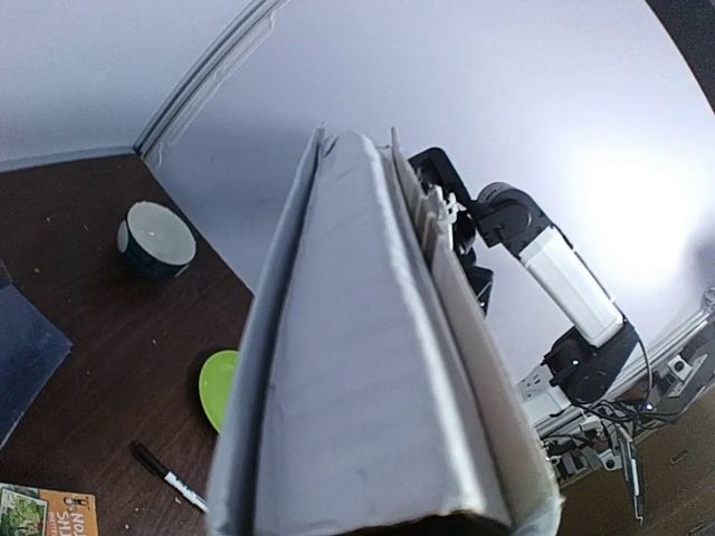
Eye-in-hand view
1. Identify whichever of the dark cup and the spot at pixel x=156, y=162 lies farther from the camera. Return JSON.
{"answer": "spot at pixel x=156, y=162"}
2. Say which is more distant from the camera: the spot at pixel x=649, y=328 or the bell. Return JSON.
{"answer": null}
